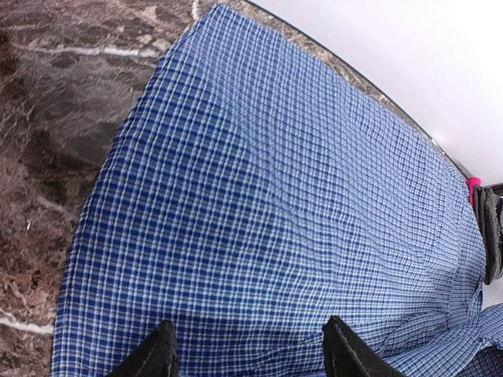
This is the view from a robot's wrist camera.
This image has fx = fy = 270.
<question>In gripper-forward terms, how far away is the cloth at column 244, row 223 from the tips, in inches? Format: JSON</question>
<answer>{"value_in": 3.1}</answer>
